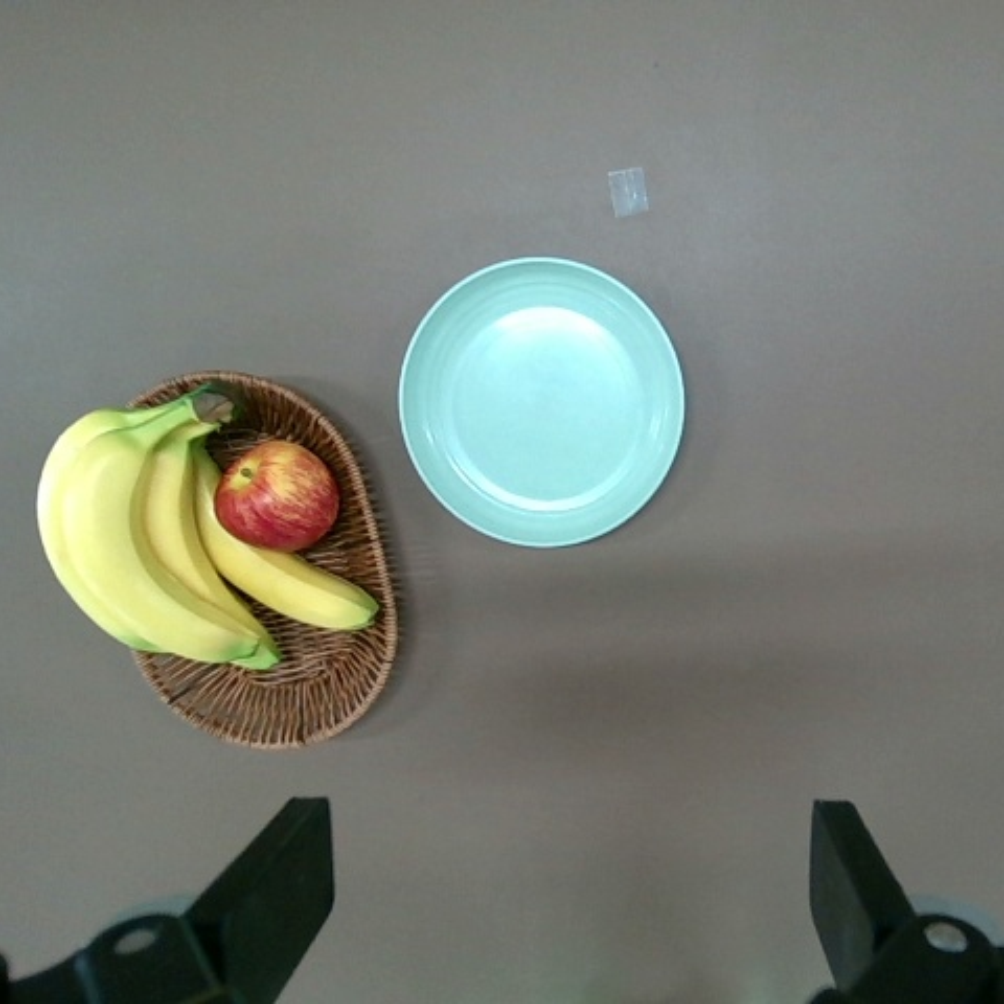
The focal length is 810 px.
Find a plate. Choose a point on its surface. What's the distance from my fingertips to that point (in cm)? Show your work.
Where the fingertips would meet: at (574, 817), depth ~ 16.4 cm
Plate: at (542, 385), depth ~ 57.6 cm
Forward = object depth - fingertip depth = 57.6 - 16.4 = 41.2 cm
Right of the fingertips ~ -4.8 cm
Down from the fingertips ~ -15.1 cm
Total distance = sqrt(forward**2 + right**2 + down**2) = sqrt(41.2**2 + (-4.8)**2 + (-15.1)**2) = 44.1 cm
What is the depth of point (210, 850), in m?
0.655
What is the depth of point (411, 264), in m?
0.572
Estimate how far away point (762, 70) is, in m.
0.540
